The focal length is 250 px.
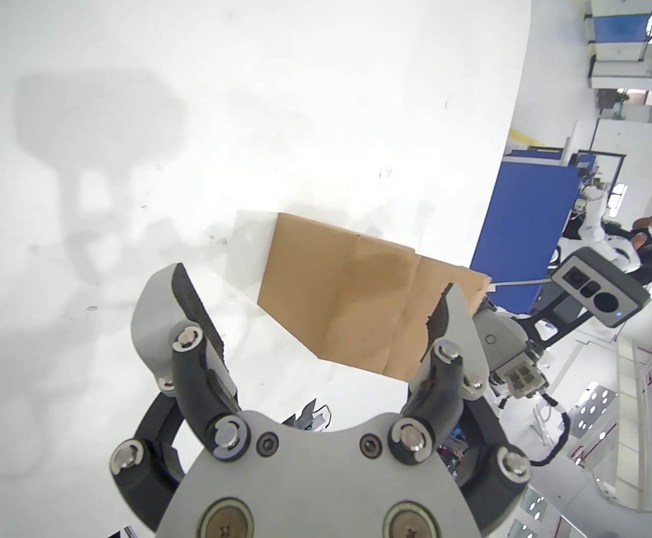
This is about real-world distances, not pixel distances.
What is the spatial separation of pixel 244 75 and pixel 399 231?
9.61 inches

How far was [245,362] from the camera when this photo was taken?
0.728 feet

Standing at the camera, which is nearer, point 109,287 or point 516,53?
point 109,287

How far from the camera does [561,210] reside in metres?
0.809

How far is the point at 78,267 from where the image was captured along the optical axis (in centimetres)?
12.0

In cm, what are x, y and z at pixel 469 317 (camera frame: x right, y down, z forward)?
(6.4, 1.7, 10.1)

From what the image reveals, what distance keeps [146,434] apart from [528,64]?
3674mm

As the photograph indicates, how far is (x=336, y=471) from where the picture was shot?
0.178 ft

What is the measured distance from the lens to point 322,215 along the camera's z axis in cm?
22.1

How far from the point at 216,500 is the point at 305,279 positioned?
12.9 cm

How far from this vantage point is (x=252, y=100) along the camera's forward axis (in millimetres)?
148

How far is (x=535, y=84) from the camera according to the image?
95.30 inches

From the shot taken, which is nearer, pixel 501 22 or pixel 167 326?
pixel 167 326

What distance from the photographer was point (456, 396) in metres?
0.071

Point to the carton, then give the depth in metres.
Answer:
[351, 300], 0.150 metres

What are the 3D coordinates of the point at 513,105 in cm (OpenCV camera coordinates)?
(37.8, -33.0, 43.8)

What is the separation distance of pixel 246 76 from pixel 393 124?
0.161m

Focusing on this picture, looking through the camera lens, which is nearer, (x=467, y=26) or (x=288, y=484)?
(x=288, y=484)
